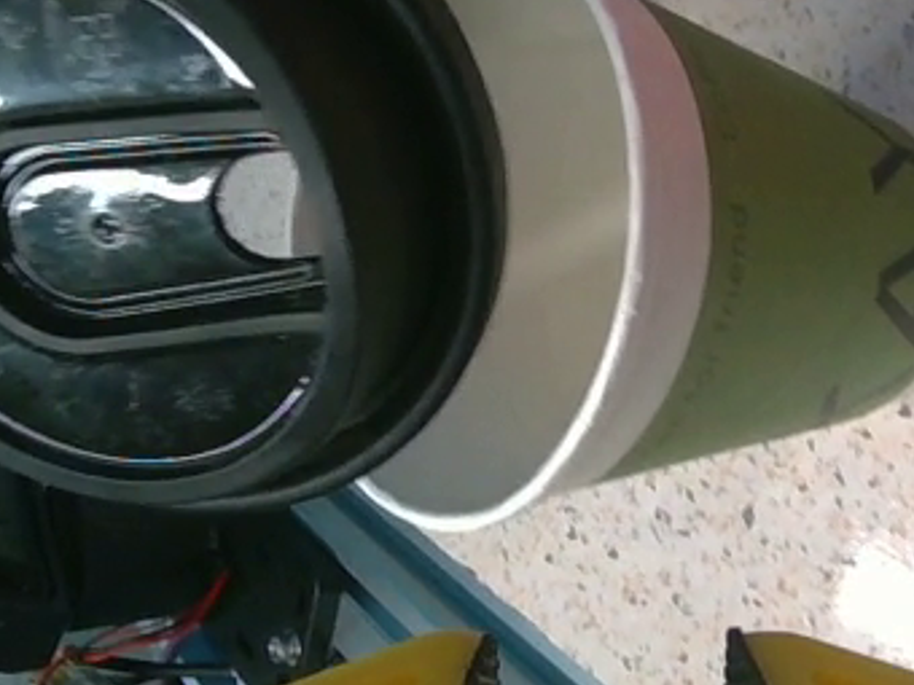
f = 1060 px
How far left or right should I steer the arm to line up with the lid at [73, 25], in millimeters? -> 54 mm left
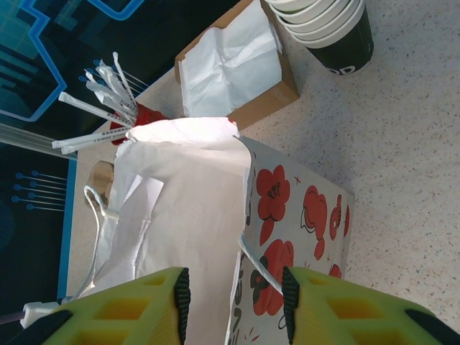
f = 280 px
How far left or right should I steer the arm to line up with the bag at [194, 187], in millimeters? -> 36 mm left
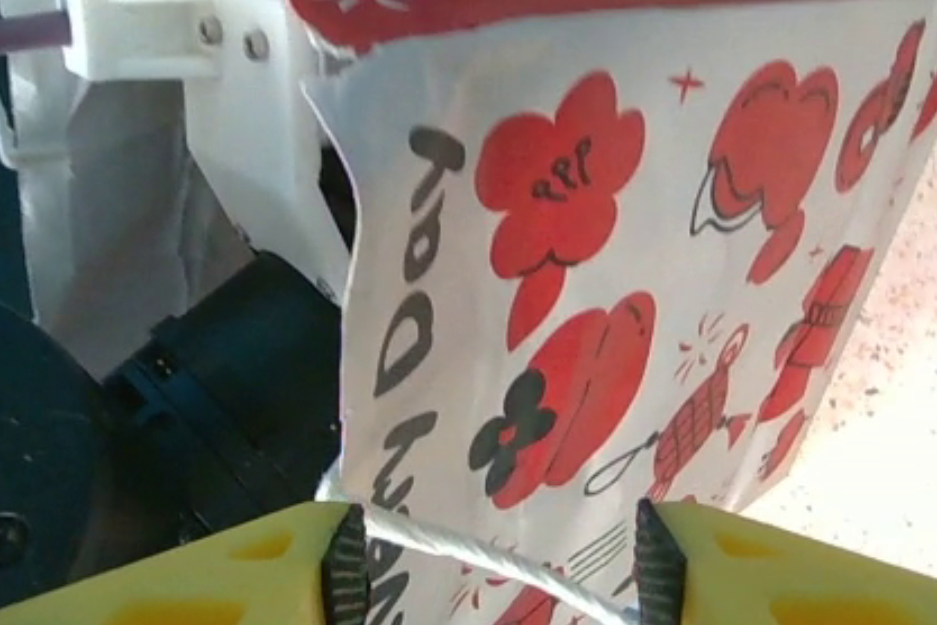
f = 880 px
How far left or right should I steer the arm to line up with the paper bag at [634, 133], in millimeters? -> 25 mm right
